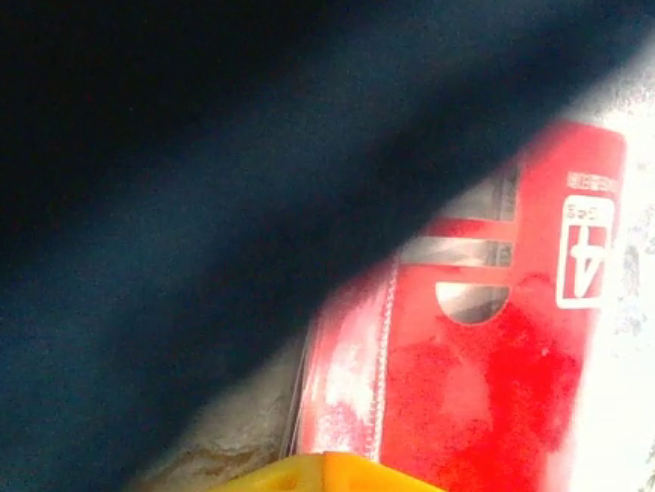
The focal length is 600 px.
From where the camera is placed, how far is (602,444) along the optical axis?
0.638 ft

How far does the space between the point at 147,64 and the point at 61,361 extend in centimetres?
3.4

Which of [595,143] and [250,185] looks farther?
[595,143]

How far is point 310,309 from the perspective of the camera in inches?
3.42

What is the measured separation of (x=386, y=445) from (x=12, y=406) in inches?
2.46

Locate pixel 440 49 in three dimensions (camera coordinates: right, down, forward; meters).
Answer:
(0.018, -0.032, 0.097)

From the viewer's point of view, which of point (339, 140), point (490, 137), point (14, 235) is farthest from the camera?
point (490, 137)

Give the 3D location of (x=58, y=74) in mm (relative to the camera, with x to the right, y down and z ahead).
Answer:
(-27, -17, 59)

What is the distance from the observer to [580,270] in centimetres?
13.4

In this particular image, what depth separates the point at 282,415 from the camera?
0.291ft

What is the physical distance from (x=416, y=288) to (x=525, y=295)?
0.109ft

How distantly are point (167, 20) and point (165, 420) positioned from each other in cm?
4.9

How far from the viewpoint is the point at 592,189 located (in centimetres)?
13.6

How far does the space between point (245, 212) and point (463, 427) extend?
0.218 feet

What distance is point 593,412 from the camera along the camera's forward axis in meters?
0.183

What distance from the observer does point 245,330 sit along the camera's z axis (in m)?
0.080

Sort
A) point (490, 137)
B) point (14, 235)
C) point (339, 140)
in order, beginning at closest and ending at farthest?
1. point (14, 235)
2. point (339, 140)
3. point (490, 137)

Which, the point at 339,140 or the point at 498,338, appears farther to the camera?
the point at 498,338

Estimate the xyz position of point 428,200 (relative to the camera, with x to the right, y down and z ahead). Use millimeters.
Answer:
(17, -8, 100)

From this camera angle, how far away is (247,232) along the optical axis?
7.6 cm

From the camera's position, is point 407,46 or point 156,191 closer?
point 156,191

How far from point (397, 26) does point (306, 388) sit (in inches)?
2.19

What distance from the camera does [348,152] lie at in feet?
0.282
